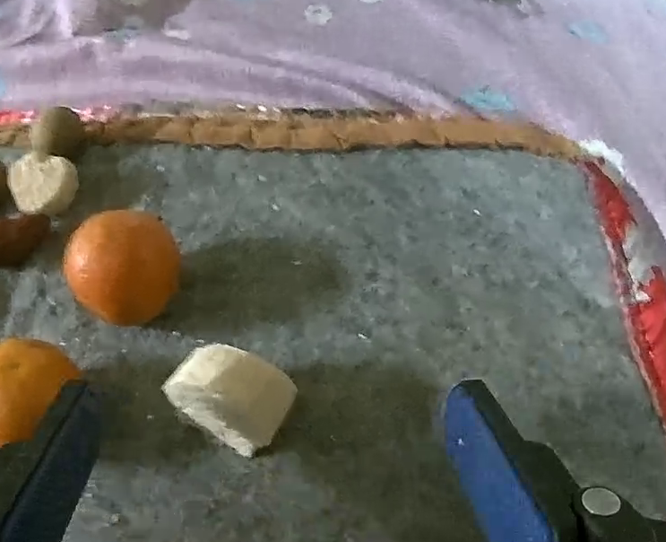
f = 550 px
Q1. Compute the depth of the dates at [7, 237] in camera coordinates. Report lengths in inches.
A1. Approx. 6.6 inches.

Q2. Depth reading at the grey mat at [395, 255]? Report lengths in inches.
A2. Approx. 6.8 inches.

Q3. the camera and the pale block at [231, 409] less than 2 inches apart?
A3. No.

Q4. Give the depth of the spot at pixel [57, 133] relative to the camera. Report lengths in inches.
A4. Approx. 7.3 inches.

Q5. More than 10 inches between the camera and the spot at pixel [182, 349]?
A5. No.

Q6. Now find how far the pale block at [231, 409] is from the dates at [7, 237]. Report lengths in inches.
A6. Approx. 4.2 inches.

